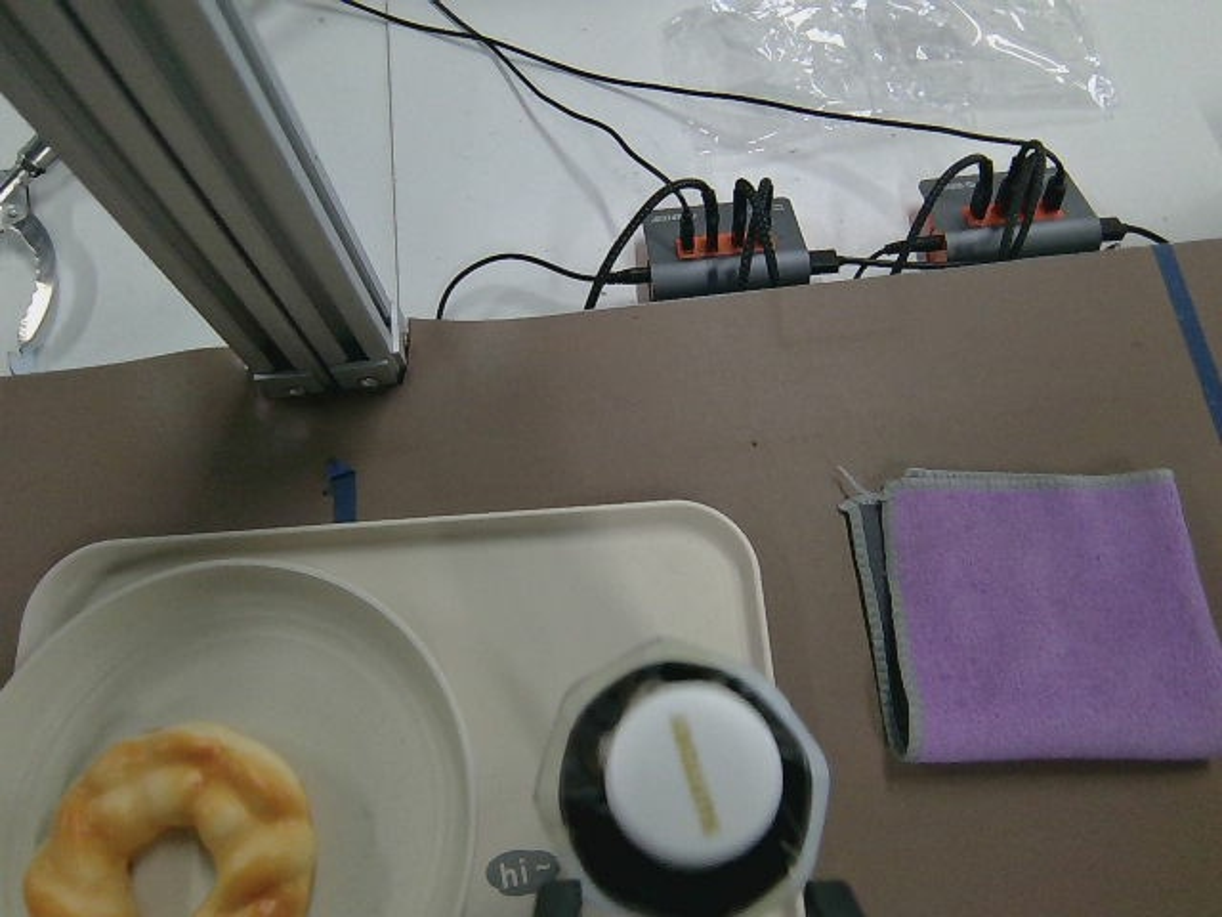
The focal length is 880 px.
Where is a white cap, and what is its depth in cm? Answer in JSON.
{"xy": [694, 736], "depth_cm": 16.5}
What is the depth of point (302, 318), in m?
0.349
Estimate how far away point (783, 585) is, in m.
0.378
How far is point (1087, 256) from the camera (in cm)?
43.2
